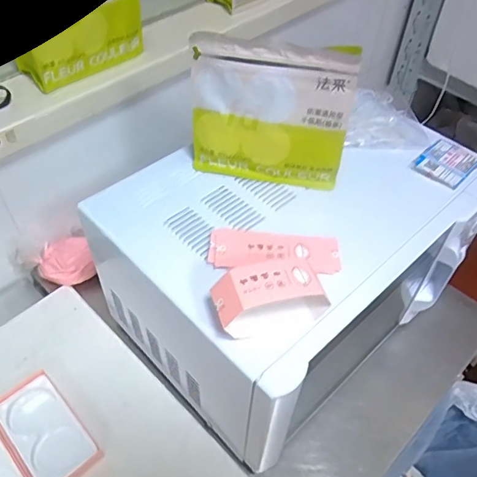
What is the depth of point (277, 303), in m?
0.42
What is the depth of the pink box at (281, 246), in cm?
51.6
